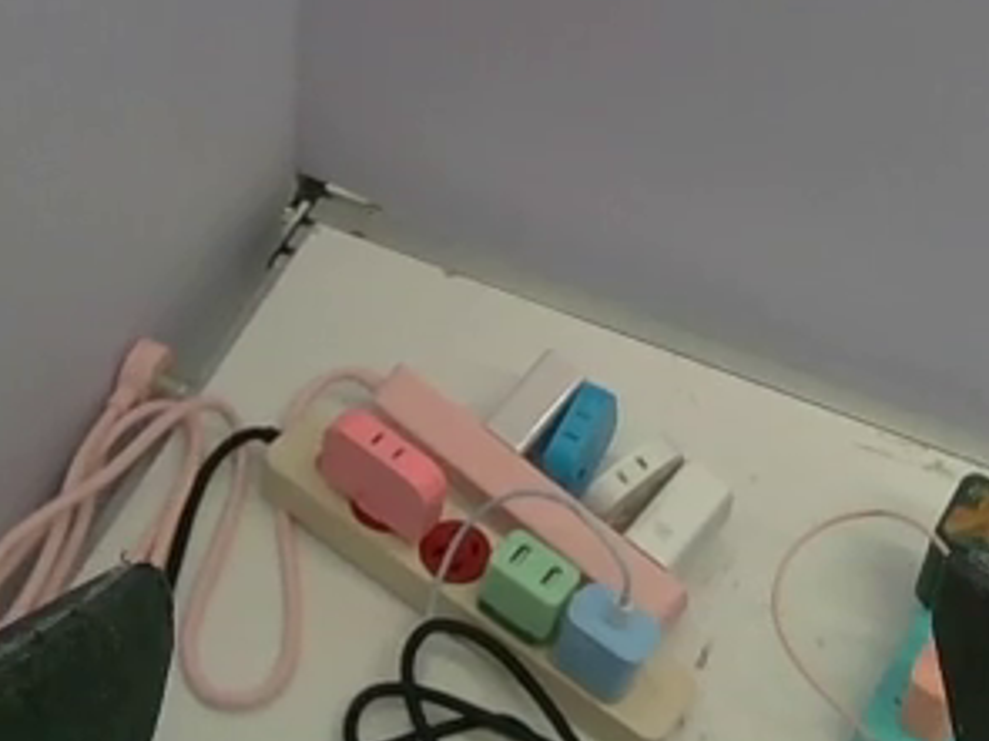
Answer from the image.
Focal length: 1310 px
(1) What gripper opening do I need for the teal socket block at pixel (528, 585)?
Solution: 0.037 m
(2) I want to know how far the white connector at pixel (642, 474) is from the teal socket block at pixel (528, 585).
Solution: 0.096 m
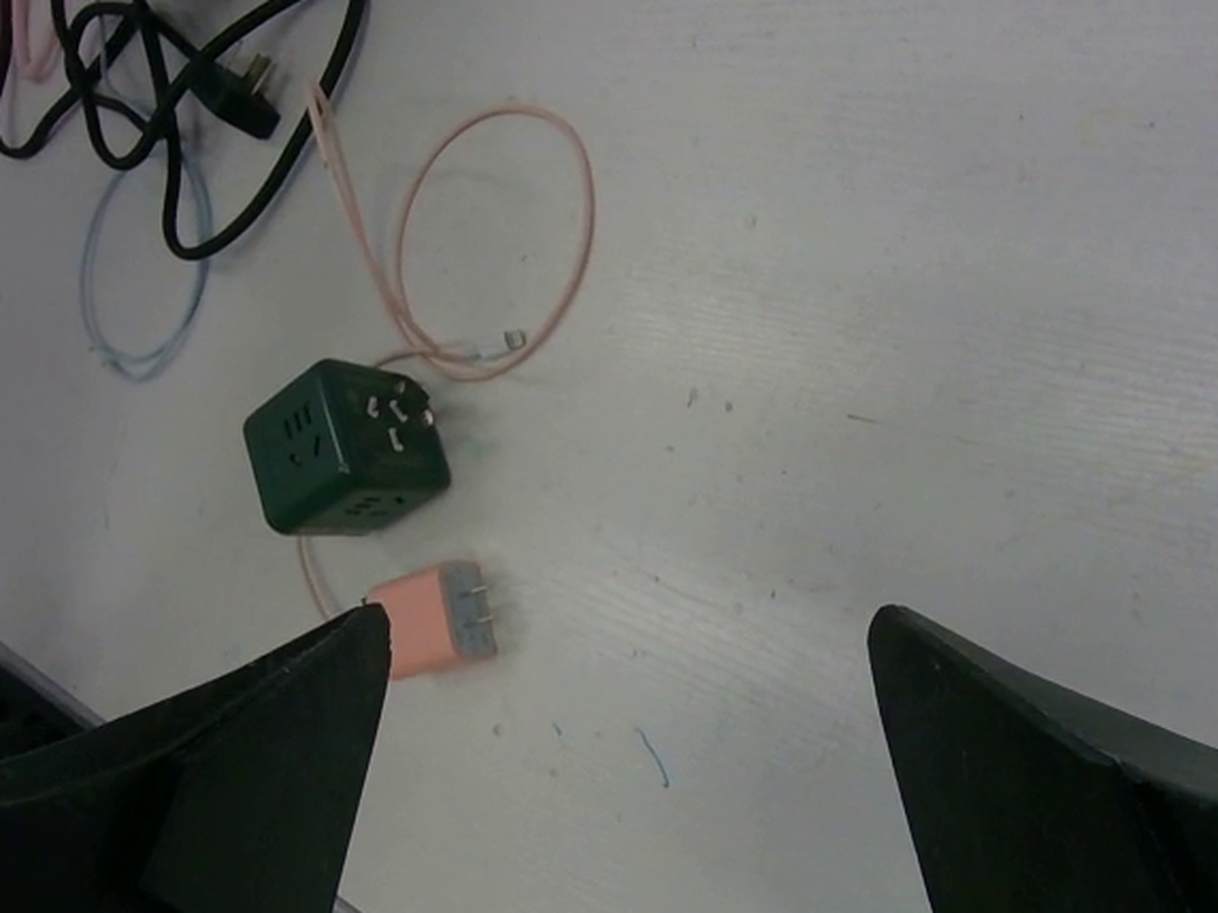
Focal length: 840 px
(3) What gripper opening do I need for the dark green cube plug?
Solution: 0.075 m
